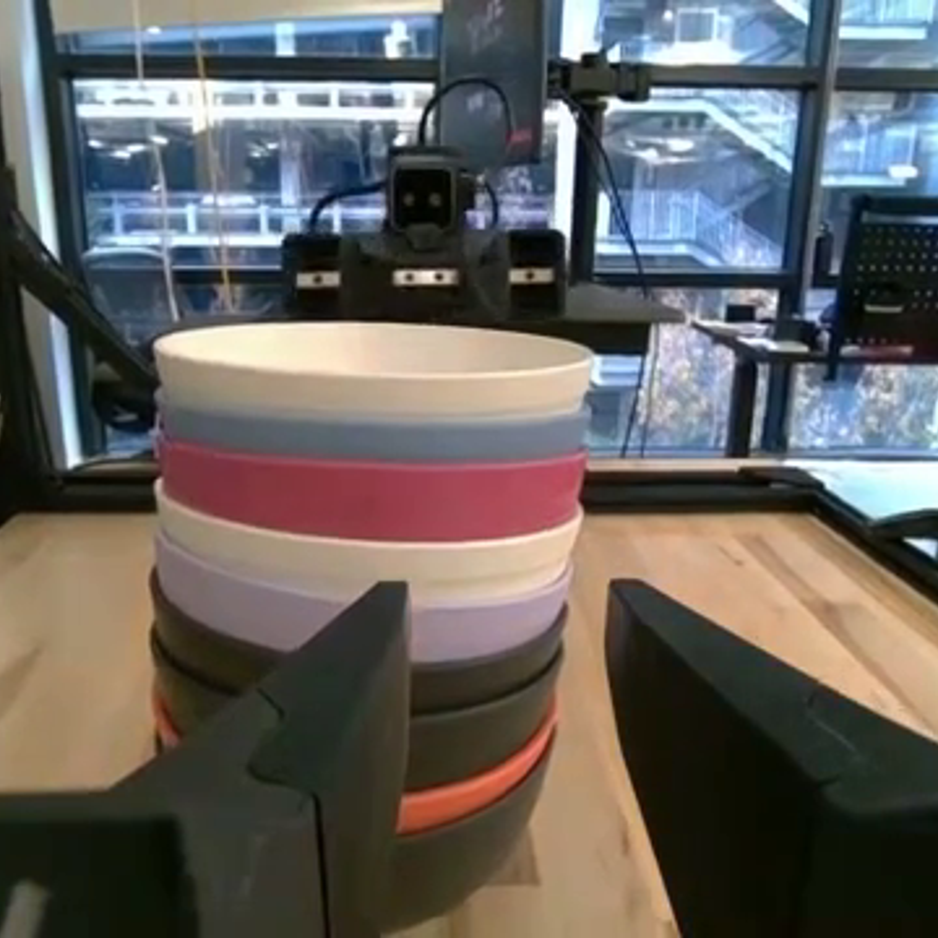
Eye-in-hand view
**Does the white bowl @ (535, 381) appear on the left or right relative to the tool tip?**
Easy: right.

**For the fingers to point straight at the black bowl @ (454, 686), how much horizontal and vertical travel is needed?**
Translate 0.005 m to the left and 0.086 m down.

**How far forward must the end effector still travel before its fingertips draw level with the black bowl @ (454, 686)?**
Roughly 0.106 m ahead of the tips.

**Along the gripper's pointing direction, how far is the fingertip plane from the white bowl @ (535, 381)?**
0.132 m more.

